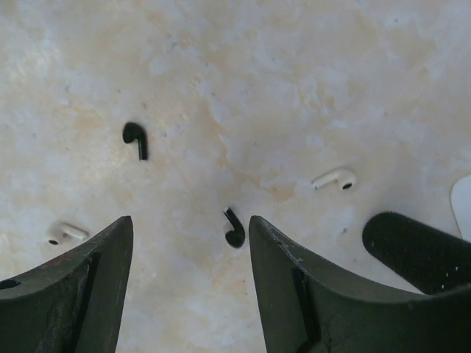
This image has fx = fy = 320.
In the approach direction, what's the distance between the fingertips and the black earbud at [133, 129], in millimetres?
103
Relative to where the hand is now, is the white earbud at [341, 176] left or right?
right
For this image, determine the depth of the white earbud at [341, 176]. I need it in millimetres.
240
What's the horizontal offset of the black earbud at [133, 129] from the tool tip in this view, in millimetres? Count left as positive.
+46
